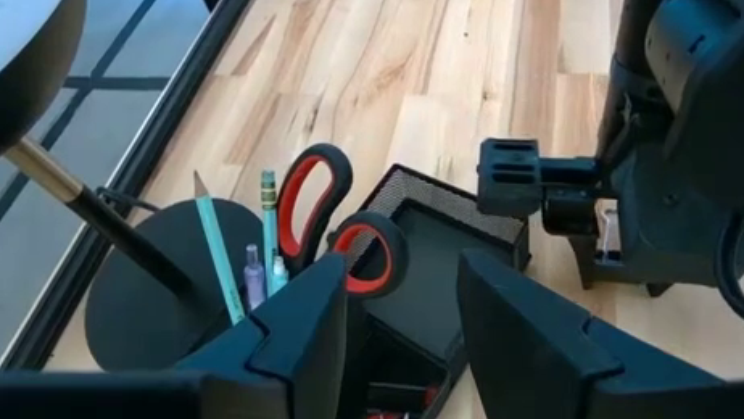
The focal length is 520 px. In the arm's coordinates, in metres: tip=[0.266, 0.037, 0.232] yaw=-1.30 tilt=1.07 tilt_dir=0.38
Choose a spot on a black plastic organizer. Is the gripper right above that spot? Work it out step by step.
Black plastic organizer: at (406, 350)
Going straight down, the gripper lands: below the picture
Error right in the picture ≈ -0.026 m
Error up in the picture ≈ 0.082 m
Picture right, in the arm's axes = (cos(yaw), sin(yaw)) = (cos(-1.30), sin(-1.30)) = (0.267, -0.964)
Picture up, in the arm's axes = (-sin(yaw), cos(yaw)) = (0.964, 0.267)
Move = error right · picture right + error up · picture up = -0.026 · (0.267, -0.964) + 0.082 · (0.964, 0.267) = (0.072, 0.047) m
Target = tip + move = (0.266, 0.037) + (0.072, 0.047) = (0.338, 0.084) m
Distance to move = √(0.072² + 0.047²) = 0.086 m
Lined up (within 0.02 m)? 0.086 ≥ 0.02, so no
